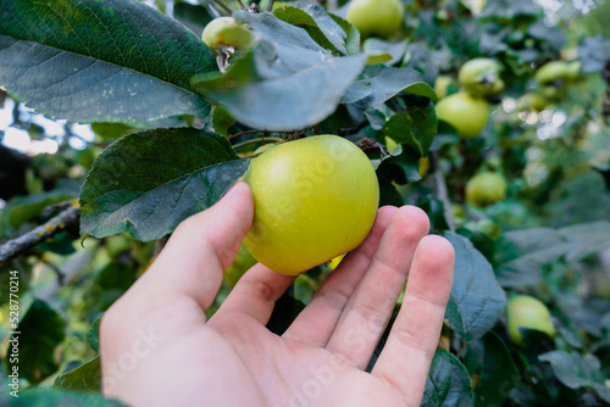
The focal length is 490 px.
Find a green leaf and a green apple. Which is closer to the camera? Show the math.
Green leaf: pixel (281, 78), depth ≈ 17.3 cm
Green apple: pixel (310, 202), depth ≈ 21.7 cm
Compare the depths: 17.3 < 21.7
Answer: green leaf
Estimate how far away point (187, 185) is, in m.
0.233
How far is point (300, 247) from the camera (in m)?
0.225
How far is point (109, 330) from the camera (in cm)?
19.9
